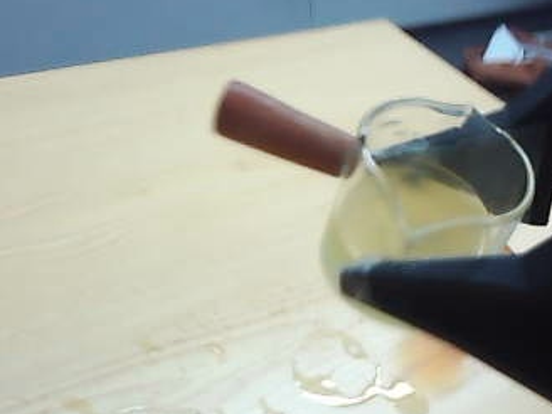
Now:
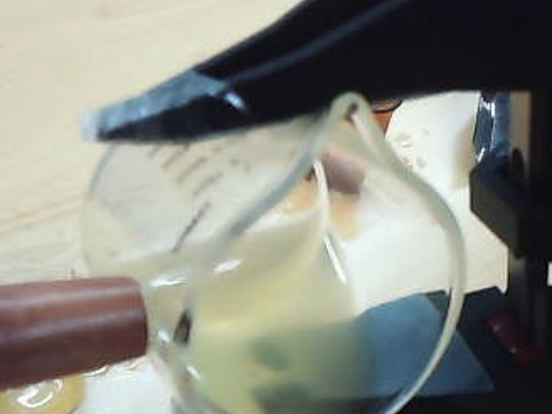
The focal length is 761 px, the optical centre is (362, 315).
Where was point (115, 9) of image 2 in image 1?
[251, 162]
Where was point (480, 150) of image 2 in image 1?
out of view
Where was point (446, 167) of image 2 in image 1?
hidden
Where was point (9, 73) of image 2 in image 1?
[153, 215]
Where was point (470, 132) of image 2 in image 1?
out of view
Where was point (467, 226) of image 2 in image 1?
out of view
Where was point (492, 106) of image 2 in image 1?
out of view
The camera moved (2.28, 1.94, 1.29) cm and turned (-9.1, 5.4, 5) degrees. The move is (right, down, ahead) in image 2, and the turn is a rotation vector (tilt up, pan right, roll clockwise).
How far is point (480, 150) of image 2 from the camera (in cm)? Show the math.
In image 1: out of view, so can't triangulate
Depth ~ 58.4 cm
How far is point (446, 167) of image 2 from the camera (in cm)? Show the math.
In image 1: hidden, so can't triangulate
Depth ~ 58.4 cm
